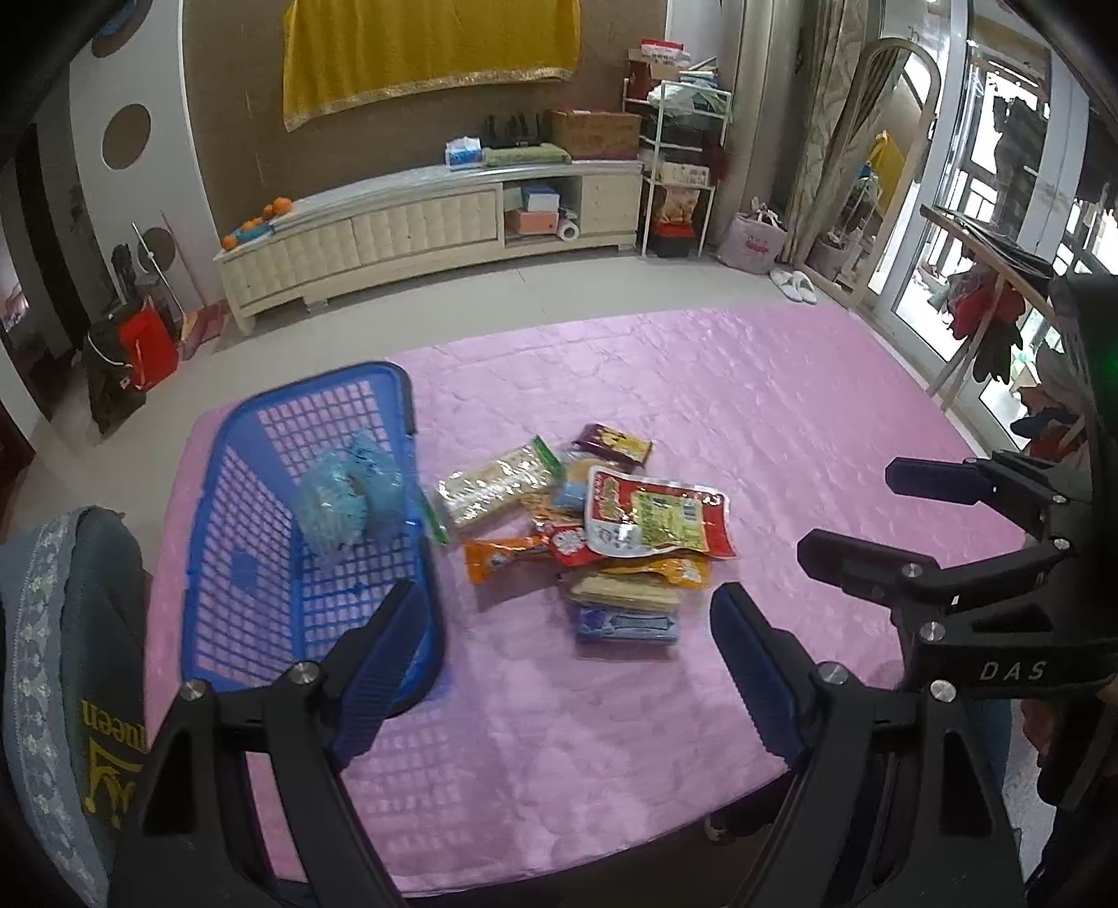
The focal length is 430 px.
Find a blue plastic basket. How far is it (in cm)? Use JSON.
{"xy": [231, 488], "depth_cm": 26.4}
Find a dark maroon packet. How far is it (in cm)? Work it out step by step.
Location: (612, 443)
Opposite edges: (578, 434), (648, 459)
Span in pixels = √((648 - 578)² + (459 - 434)²) = 74 px
Physical span ≈ 7.2 cm
Depth = focal length × physical span / span in pixels = 430 × 7.2 / 74 = 41.8 cm
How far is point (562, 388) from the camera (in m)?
0.483
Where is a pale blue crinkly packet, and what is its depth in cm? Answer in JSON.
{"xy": [350, 495], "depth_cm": 32.2}
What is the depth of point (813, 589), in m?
0.331
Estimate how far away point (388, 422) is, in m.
0.342
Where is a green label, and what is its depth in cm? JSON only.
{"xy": [650, 517], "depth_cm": 36.3}
